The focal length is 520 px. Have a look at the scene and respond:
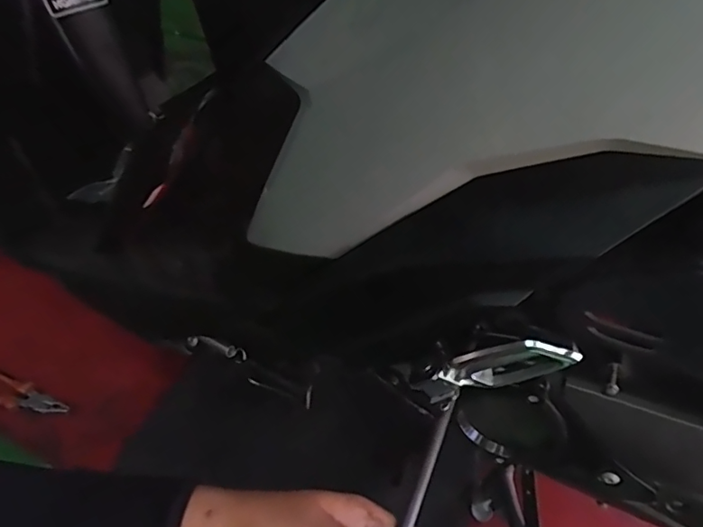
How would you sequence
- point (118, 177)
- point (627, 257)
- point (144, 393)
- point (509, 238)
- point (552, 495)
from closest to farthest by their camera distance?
point (509, 238) < point (627, 257) < point (118, 177) < point (552, 495) < point (144, 393)

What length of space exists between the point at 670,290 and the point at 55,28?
676 millimetres

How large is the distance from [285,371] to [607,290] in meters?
0.389

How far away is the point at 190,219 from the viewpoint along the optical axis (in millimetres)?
663

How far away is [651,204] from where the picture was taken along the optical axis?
1.006ft

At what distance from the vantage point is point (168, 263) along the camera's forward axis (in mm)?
641

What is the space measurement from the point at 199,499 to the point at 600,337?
0.324 meters

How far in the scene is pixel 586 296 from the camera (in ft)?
1.352

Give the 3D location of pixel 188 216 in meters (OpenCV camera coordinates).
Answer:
(-0.207, -0.060, 0.658)

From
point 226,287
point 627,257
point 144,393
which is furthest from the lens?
point 144,393

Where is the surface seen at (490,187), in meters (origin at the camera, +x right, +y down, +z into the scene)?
(0.093, -0.051, 0.345)

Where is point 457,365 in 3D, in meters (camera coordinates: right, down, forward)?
(0.078, 0.075, 0.380)

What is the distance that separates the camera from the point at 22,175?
68.3 cm

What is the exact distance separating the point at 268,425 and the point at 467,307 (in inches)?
21.76

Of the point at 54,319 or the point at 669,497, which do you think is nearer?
the point at 669,497

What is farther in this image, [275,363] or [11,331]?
[11,331]

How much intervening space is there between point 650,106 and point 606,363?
23.1 centimetres

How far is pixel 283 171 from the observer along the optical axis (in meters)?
0.428

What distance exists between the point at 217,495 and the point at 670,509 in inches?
14.43

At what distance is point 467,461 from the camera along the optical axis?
29.52 inches

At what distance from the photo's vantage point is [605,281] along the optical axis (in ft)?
1.321

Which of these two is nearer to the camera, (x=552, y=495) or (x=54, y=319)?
(x=552, y=495)

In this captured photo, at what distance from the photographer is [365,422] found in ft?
2.757
